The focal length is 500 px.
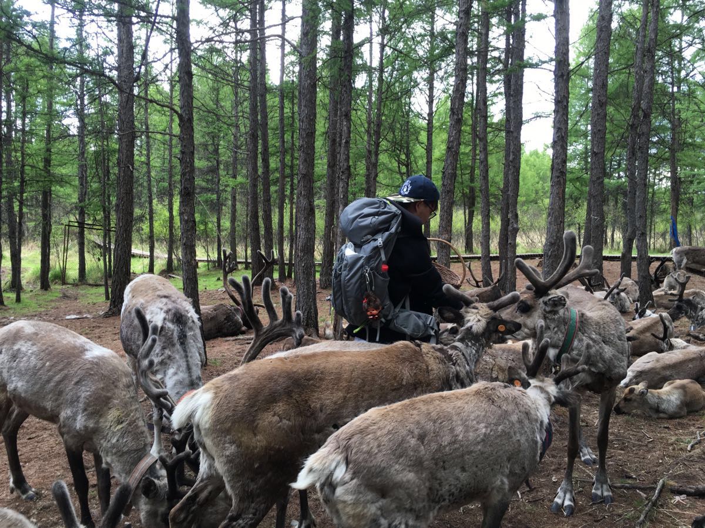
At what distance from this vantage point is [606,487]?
4.75m

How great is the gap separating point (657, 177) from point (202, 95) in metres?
28.4

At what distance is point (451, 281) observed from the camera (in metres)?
5.39

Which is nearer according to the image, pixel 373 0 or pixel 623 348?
pixel 623 348

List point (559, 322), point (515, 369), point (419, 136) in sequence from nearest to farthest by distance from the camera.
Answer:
point (515, 369), point (559, 322), point (419, 136)

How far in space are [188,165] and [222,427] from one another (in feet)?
21.5

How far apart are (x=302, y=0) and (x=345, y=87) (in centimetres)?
180

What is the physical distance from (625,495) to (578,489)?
407 millimetres

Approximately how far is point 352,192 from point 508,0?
13.8m

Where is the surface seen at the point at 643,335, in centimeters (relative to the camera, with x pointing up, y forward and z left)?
(-145, 1023, -593)

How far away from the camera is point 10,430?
520cm

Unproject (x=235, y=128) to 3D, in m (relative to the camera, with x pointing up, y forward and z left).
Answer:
(7.60, 28.09, 6.52)

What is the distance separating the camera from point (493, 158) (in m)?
31.8

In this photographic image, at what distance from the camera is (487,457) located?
3.22m

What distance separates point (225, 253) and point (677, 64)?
2396 cm

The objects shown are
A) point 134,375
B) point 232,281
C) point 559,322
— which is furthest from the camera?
point 134,375

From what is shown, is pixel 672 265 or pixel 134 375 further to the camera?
pixel 672 265

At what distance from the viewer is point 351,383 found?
362 cm

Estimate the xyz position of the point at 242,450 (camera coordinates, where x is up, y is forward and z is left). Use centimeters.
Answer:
(-121, 325, 71)

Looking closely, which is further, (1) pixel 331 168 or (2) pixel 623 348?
(1) pixel 331 168

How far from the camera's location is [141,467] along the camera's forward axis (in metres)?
3.88

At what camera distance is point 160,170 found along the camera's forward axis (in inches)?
1284

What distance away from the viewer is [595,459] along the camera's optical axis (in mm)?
5594
